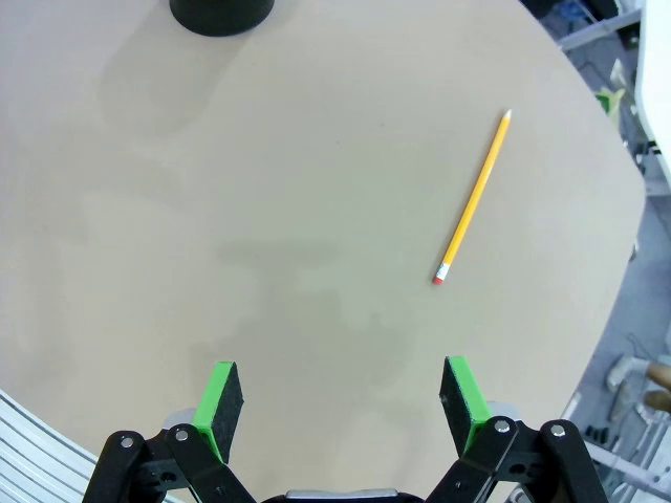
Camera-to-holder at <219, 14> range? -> 207 mm.
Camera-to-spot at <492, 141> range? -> 317 mm.
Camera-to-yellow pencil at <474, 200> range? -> 306 mm.
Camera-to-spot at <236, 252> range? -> 252 mm.
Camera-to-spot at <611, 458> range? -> 1293 mm.
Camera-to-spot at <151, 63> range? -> 223 mm.
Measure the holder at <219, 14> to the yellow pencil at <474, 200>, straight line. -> 245 mm.
